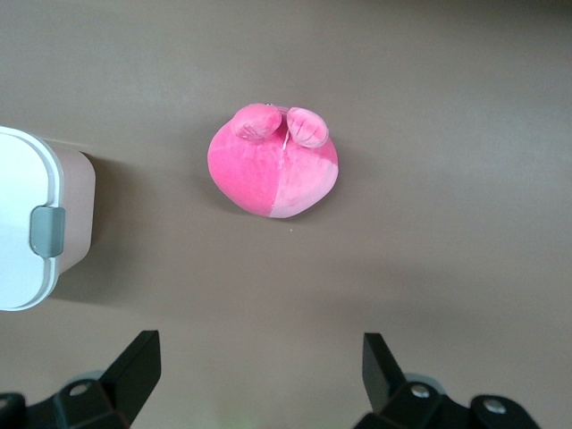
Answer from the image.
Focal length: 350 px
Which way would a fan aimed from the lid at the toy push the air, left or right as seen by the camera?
Right
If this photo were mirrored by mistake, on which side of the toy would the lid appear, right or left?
Right
